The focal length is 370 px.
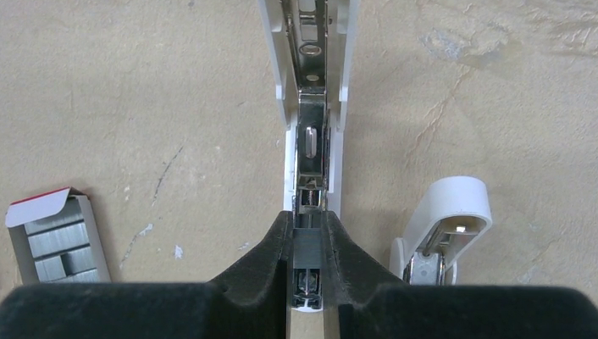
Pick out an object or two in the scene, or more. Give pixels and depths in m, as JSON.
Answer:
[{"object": "white stapler", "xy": [312, 74], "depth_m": 0.136}]

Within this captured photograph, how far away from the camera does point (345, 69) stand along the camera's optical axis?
0.129m

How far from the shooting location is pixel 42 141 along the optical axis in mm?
210

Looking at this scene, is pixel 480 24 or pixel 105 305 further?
pixel 480 24

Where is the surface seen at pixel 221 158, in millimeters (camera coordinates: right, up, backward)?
(-42, 6, -202)

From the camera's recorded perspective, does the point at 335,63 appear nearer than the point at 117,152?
Yes

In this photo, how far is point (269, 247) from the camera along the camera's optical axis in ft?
0.336

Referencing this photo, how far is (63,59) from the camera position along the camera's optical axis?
211 mm

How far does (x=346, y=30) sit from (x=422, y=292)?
0.305ft

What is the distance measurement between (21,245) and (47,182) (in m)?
0.036

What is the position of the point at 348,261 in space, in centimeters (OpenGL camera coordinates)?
(1.2, -2.3, -9.1)

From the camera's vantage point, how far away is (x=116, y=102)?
0.208 m

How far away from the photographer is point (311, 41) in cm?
11.8

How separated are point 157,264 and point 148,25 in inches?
5.19

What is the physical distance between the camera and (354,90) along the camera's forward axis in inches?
7.79

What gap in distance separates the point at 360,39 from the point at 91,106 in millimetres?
153

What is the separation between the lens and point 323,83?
0.141 metres

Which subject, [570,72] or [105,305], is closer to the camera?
[105,305]
